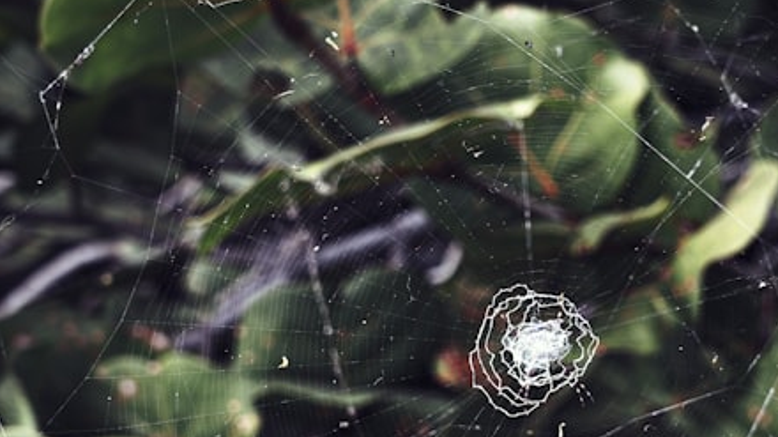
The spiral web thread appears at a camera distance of 63 centimeters.
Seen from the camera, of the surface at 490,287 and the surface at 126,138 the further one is the surface at 126,138.
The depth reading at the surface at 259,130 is 65 centimeters.
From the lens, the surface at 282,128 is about 64 centimeters away.
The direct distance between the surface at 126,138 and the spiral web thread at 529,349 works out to 20 centimeters.
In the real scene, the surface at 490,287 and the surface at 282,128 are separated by 9 centimeters, point to point.
